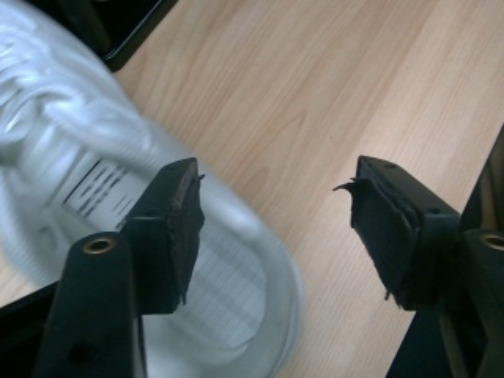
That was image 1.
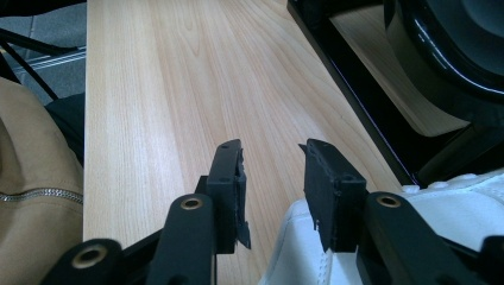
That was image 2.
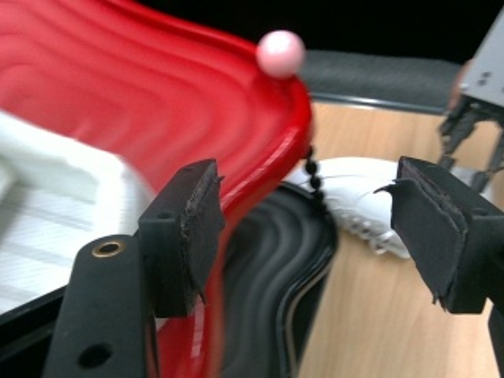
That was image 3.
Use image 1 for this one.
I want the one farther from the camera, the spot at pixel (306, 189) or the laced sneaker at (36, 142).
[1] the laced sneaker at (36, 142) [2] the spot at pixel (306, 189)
2
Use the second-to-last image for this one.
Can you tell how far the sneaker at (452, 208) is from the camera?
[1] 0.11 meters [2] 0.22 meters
1
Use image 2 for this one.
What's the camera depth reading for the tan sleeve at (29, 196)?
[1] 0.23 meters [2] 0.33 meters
1
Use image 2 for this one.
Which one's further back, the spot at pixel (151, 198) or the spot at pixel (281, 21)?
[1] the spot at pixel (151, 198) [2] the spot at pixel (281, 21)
2
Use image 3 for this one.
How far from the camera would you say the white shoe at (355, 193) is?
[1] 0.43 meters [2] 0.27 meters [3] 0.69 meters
1
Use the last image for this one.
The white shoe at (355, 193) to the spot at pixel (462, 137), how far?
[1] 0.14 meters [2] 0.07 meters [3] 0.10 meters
1
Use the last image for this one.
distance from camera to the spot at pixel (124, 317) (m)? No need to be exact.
0.06 meters
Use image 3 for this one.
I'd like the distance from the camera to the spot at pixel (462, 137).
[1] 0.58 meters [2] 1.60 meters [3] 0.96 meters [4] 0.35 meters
4
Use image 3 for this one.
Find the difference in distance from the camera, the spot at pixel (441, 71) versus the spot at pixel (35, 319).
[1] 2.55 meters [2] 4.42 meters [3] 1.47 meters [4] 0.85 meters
4
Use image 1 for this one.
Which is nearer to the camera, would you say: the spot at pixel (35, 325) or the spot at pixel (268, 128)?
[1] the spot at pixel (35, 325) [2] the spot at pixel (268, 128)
1
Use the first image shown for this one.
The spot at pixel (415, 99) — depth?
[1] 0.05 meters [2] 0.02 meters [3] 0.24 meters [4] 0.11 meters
3
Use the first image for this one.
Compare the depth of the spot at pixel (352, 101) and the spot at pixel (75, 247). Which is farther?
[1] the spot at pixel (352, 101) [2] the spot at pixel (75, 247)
1
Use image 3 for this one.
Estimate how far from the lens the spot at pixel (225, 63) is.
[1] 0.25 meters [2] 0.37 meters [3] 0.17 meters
1
